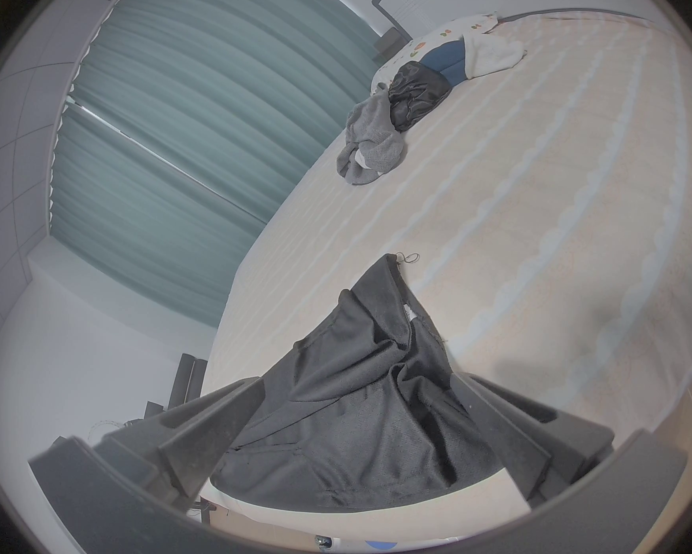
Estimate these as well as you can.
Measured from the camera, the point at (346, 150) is 46.3 centimetres away.
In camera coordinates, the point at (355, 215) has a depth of 37.6 centimetres.
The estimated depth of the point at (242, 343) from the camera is 56.2 centimetres.
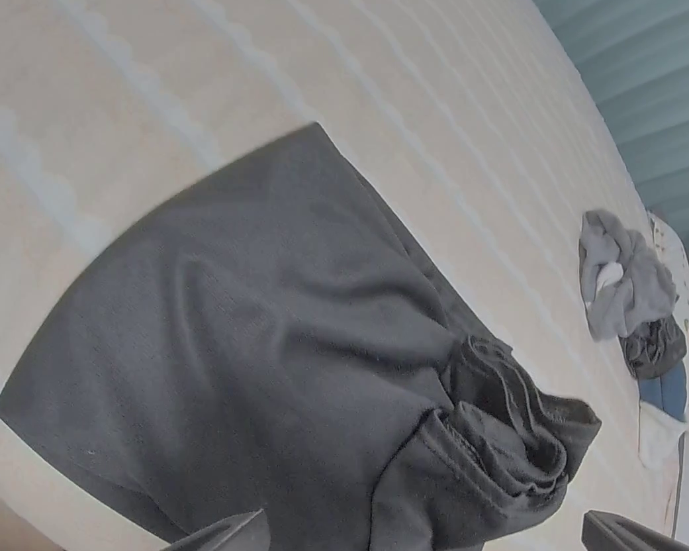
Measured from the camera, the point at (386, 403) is 17.6 centimetres away.
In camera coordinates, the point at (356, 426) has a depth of 16.6 centimetres.
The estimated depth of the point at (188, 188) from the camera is 17.3 centimetres.
